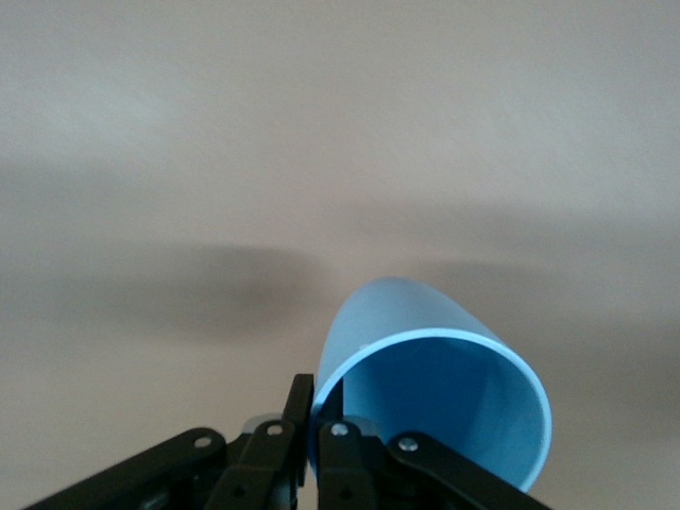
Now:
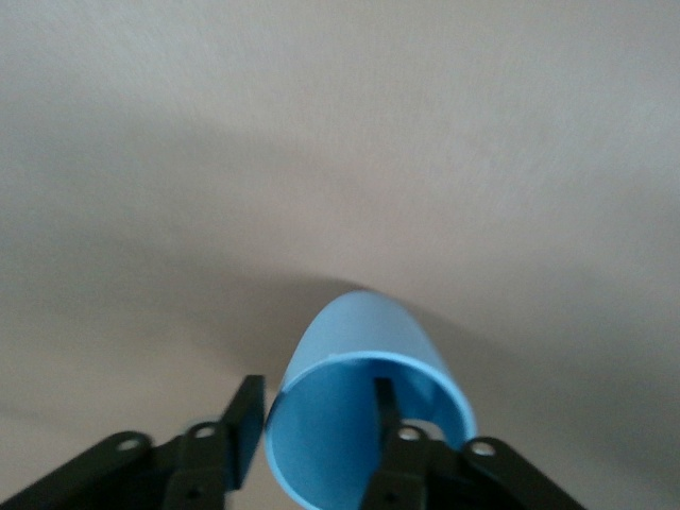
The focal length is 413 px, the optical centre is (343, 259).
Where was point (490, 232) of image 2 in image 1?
[612, 323]
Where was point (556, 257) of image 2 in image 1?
[652, 326]
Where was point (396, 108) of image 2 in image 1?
[545, 272]
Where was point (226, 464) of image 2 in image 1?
on the gripper
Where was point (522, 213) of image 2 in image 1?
[628, 307]
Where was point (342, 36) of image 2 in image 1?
[507, 243]
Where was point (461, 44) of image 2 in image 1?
[576, 229]
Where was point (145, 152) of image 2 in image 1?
hidden
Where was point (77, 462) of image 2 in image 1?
on the gripper
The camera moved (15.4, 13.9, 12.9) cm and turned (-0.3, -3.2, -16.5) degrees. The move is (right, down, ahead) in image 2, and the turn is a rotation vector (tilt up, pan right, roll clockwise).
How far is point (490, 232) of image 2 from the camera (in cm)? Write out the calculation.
Same point in image 1: (612, 323)
Lens distortion: small
Corrected for the turn = (612, 323) rotated by (0.3, 3.2, 16.5) degrees = (615, 403)
Shift in y = 403 - 232 = 171 px
Pixels from centre = 403 - 259 = 144 px
Depth = (focal length * move down - pixels from centre * move ahead) / shift = (413 * 13.9 - 144 * 12.9) / 171 = (5740.7 - 1857.6) / 171 = 3883.1 / 171 = 22.7 cm
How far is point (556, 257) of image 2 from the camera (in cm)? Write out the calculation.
Same point in image 1: (652, 326)
Lens distortion: small
Corrected for the turn = (652, 326) rotated by (0.3, 3.2, 16.5) degrees = (655, 419)
Shift in y = 419 - 257 = 162 px
Pixels from centre = 419 - 259 = 160 px
Depth = (focal length * move down - pixels from centre * move ahead) / shift = (413 * 13.9 - 160 * 12.9) / 162 = (5740.7 - 2064) / 162 = 3676.7 / 162 = 22.7 cm
